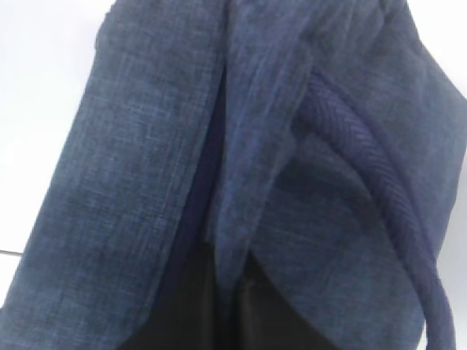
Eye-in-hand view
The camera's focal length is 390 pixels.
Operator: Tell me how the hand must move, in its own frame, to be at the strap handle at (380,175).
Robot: right 49 millimetres, up 31 millimetres, forward 15 millimetres
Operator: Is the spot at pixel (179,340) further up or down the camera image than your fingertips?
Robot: down
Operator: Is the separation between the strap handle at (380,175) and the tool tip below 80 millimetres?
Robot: yes
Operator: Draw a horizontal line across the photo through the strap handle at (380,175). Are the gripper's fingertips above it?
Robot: no
